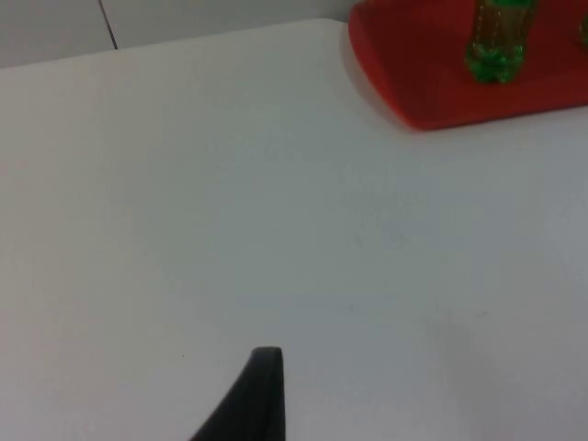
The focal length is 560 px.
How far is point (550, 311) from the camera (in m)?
0.457
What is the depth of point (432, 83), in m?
0.646
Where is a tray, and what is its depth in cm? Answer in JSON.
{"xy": [407, 41], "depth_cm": 70.2}
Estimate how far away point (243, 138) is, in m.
0.607
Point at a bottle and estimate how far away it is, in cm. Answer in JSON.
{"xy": [494, 52], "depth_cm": 60.9}
